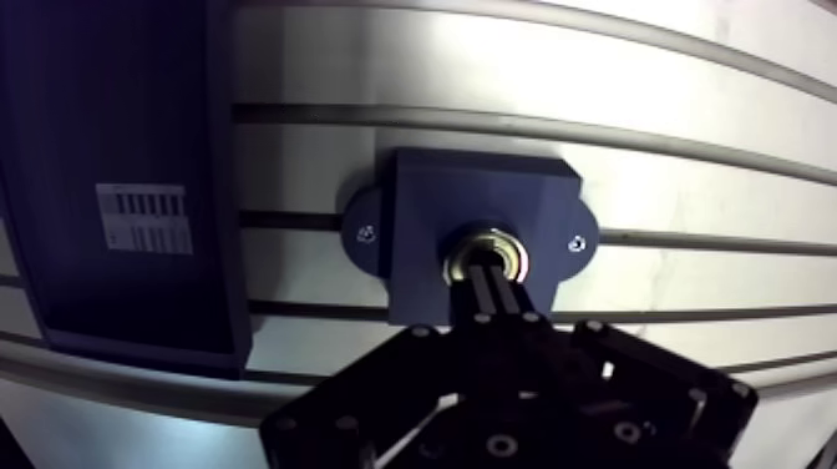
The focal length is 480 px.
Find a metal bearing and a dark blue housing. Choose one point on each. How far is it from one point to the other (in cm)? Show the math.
Metal bearing: pixel (482, 235), depth ~ 18.5 cm
Dark blue housing: pixel (417, 231), depth ~ 18.9 cm
Difference in the image plane ~ 2.5 cm
Depth difference = 18.9 - 18.5 = 0.4 cm
Straight-line distance = sqrt(difference in the image plane**2 + depth difference**2) = sqrt(2.5**2 + 0.4**2) = 2.5 cm
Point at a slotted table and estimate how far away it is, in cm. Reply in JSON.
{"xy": [698, 162], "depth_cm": 20.2}
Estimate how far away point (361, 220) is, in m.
0.20
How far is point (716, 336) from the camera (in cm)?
25.6
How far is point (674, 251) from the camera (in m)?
0.23
